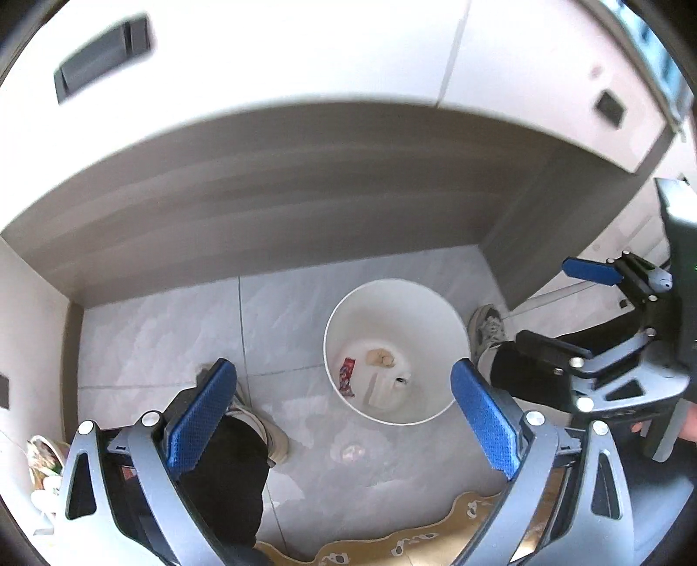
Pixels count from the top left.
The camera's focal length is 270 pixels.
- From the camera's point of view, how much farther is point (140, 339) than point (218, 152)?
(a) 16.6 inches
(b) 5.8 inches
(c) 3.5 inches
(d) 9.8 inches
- d
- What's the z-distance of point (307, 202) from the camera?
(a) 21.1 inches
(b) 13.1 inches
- a
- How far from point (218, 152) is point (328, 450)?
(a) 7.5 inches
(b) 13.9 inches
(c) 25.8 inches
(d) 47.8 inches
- c
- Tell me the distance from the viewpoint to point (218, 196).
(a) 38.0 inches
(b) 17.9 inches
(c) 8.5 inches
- b
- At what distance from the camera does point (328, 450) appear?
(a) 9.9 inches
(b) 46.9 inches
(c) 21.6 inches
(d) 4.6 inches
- c
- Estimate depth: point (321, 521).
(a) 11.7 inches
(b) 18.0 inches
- b
